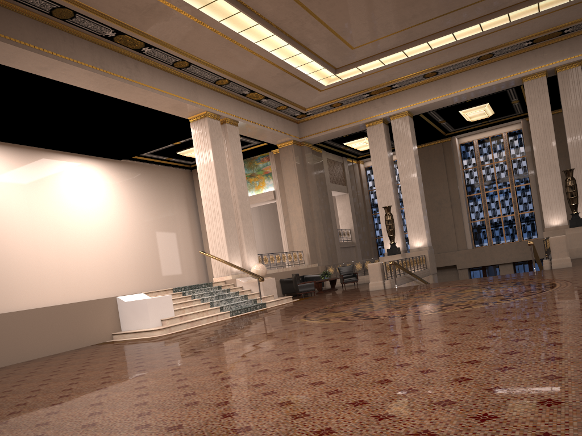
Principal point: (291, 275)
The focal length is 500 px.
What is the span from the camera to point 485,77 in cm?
1768

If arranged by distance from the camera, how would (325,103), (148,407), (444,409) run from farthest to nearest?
1. (325,103)
2. (148,407)
3. (444,409)

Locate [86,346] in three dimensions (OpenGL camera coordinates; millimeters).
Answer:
(-4366, -1522, -10700)

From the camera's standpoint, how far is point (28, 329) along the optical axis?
9640 millimetres

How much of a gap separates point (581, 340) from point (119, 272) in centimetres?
1758

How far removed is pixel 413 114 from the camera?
64.9ft

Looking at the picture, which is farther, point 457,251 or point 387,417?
point 457,251

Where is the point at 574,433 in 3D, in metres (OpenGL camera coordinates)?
(1.31, -0.73, -2.31)

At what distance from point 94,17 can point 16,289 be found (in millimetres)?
8674

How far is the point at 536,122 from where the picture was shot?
17189mm

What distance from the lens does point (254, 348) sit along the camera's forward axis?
6573 mm

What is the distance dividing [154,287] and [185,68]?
9.35 m

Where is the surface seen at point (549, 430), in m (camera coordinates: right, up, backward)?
(1.23, -0.74, -2.38)

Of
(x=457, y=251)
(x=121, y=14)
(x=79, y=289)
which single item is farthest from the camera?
(x=457, y=251)

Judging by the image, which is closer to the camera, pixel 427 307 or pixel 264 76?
pixel 427 307

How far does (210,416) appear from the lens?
3549 millimetres

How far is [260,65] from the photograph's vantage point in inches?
603

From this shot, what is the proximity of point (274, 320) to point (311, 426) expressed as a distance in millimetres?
7157

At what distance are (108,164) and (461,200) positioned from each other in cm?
1656

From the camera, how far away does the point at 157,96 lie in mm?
14056

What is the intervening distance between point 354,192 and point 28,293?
16572mm

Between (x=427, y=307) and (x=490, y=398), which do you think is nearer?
(x=490, y=398)

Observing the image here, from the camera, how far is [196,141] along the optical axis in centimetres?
1617
